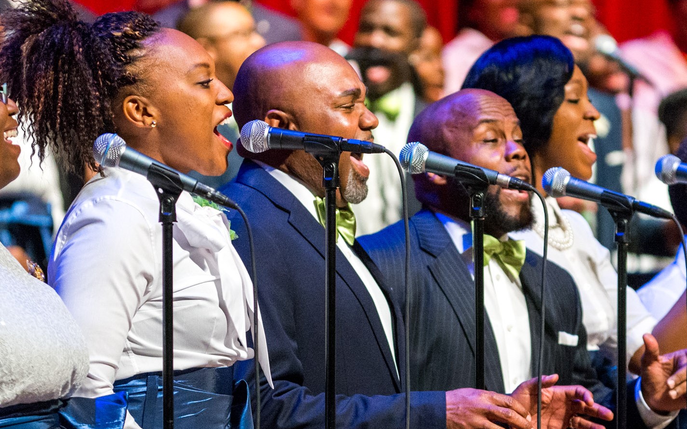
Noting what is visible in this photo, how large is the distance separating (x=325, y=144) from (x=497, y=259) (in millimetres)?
1828

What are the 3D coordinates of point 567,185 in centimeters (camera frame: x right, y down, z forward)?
(42, -5, 604)

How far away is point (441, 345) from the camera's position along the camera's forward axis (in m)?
6.76

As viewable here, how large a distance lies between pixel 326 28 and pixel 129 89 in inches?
253

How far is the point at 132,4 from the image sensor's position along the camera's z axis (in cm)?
1450

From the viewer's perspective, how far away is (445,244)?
699 centimetres

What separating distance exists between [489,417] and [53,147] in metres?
0.99

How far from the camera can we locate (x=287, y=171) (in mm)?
6514

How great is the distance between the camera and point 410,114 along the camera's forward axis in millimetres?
11637

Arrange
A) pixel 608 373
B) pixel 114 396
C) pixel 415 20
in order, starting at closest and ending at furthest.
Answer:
pixel 114 396 → pixel 608 373 → pixel 415 20

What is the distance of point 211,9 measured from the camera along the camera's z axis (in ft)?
34.3

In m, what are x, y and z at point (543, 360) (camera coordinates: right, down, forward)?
(0.44, 0.32, 7.10)

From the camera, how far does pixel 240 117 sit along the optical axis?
687 cm

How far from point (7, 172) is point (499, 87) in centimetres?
301

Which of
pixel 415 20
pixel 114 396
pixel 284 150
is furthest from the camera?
pixel 415 20

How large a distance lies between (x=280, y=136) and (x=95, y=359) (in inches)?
21.6

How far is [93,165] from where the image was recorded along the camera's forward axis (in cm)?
587

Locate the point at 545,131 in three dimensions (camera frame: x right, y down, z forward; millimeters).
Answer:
(509, -209, 8096)

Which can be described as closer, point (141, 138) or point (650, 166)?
point (141, 138)

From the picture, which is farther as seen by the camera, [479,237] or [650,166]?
[650,166]

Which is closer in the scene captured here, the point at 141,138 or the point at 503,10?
the point at 141,138

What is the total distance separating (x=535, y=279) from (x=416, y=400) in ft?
4.94

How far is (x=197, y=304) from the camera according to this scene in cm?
554
